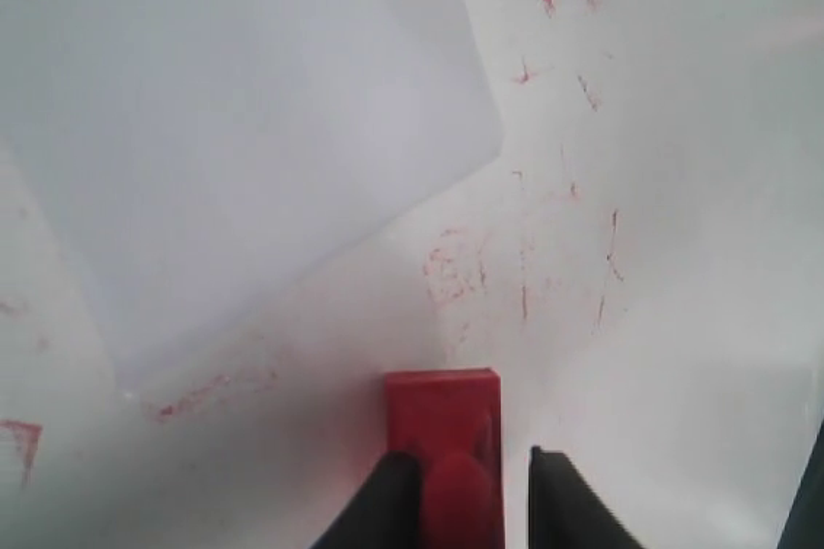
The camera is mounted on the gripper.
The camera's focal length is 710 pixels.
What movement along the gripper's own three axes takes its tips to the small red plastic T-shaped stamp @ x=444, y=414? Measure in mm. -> Left: 5 millimetres; up: 11 millimetres; forward: 10 millimetres.
